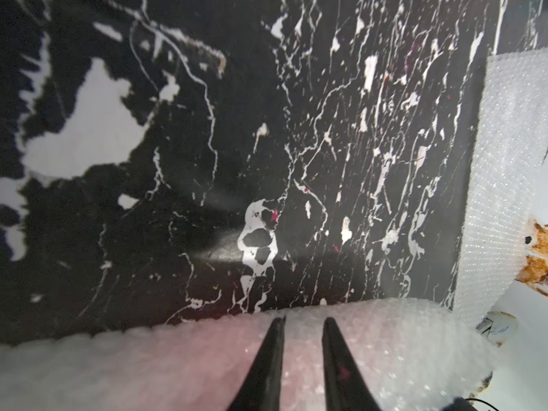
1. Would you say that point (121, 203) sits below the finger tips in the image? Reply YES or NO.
NO
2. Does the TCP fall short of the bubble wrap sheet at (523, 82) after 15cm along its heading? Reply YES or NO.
YES
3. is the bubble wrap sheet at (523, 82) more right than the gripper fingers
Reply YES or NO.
YES
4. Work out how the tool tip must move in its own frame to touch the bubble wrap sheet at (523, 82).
27.5cm to the right, then 8.2cm up, then 25.8cm forward
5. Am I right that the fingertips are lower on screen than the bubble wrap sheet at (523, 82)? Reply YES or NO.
YES
